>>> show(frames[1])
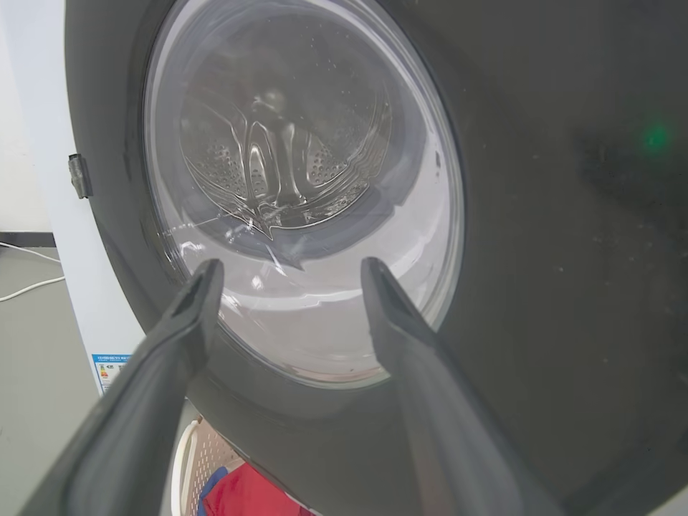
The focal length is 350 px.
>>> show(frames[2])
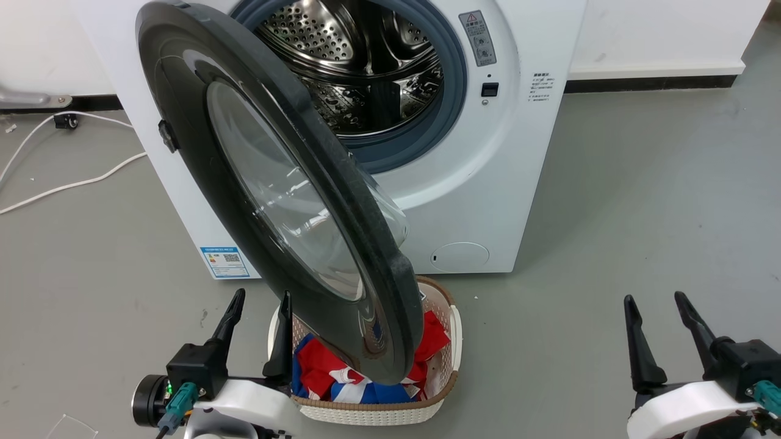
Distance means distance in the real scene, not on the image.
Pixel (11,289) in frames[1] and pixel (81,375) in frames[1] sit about 40.7 cm from each other.
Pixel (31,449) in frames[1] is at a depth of 49.4 cm.
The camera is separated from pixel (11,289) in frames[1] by 78.7 cm.
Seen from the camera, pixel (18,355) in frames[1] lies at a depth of 63.2 cm.
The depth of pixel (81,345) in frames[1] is 68.1 cm.
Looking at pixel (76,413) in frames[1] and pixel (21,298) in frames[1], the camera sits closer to pixel (76,413) in frames[1].
